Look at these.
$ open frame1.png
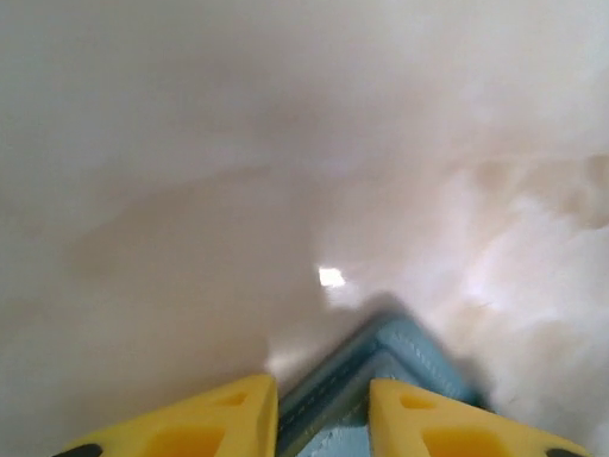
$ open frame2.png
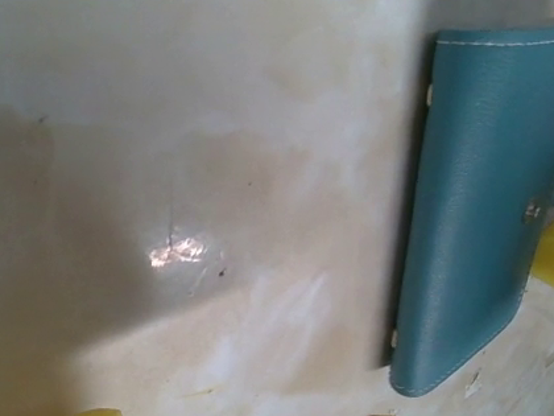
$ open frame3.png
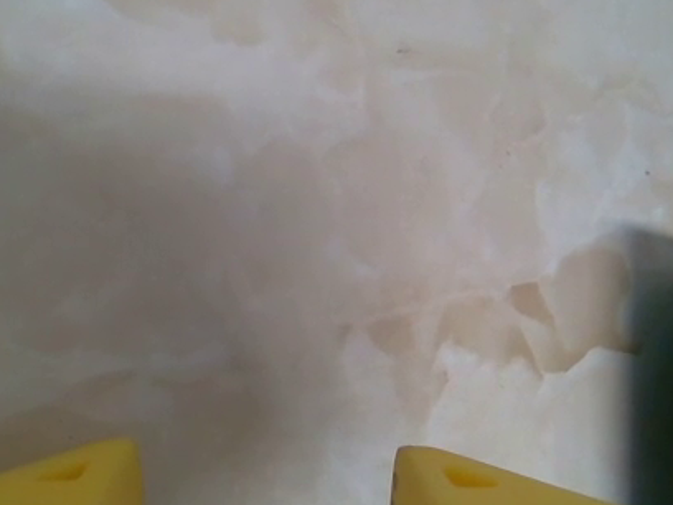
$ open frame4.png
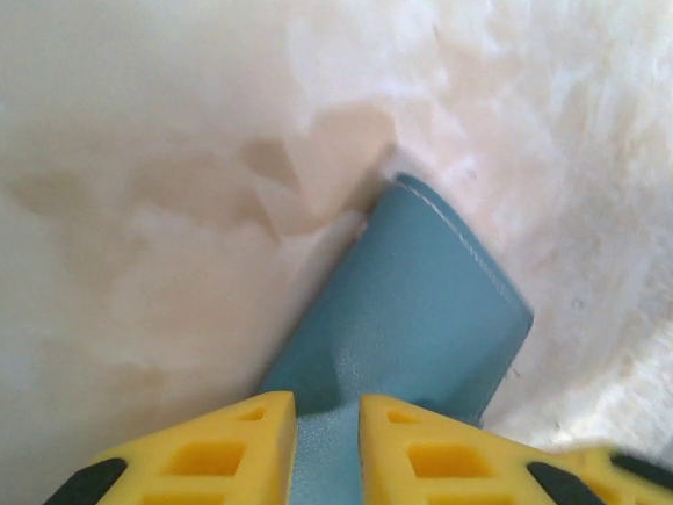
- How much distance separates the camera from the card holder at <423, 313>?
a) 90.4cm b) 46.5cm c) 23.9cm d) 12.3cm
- d
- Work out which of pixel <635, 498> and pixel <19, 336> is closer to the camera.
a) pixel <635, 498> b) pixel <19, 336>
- b
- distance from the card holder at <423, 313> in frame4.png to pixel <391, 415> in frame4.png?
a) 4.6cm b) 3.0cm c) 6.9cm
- a
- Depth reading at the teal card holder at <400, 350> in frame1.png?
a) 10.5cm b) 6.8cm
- a
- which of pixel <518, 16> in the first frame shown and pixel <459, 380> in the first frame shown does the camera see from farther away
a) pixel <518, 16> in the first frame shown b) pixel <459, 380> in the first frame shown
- b
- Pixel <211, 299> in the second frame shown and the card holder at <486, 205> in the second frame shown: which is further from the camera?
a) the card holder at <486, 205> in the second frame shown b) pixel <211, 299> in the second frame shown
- a
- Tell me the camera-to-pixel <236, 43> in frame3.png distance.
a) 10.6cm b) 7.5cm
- a
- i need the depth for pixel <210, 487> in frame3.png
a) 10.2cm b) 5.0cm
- a
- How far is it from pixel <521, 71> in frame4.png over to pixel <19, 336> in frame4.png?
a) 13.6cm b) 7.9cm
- a
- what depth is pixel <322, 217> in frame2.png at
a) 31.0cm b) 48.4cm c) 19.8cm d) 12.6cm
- d
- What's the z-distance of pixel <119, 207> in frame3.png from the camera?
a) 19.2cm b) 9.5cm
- b
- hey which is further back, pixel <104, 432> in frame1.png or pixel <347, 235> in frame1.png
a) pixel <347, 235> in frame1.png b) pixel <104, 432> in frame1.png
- a
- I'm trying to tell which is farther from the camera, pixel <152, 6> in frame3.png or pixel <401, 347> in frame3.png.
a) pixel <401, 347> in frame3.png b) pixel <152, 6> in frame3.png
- a
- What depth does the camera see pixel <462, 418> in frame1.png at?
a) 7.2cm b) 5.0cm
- a
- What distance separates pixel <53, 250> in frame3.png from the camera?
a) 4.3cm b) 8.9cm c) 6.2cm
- b
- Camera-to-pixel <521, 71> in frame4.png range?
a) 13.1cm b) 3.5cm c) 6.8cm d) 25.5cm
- a
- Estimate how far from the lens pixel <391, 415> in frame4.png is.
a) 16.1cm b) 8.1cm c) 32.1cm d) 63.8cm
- b
